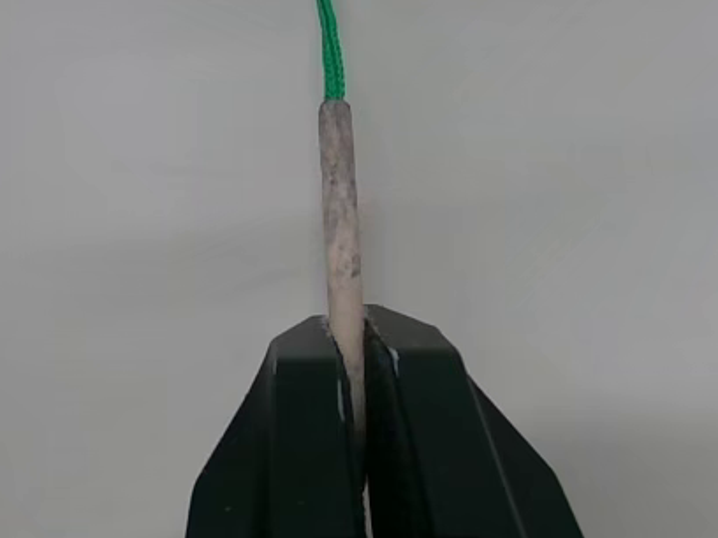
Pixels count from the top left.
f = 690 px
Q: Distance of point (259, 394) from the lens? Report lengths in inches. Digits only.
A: 2.9
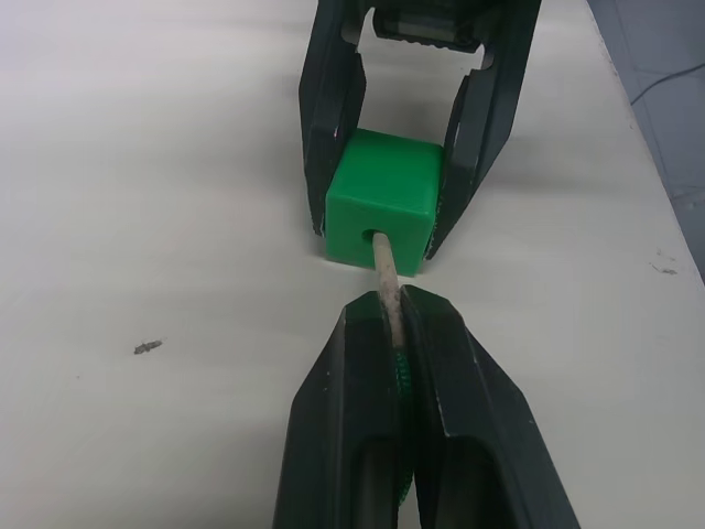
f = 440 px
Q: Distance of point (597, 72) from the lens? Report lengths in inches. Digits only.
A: 7.5
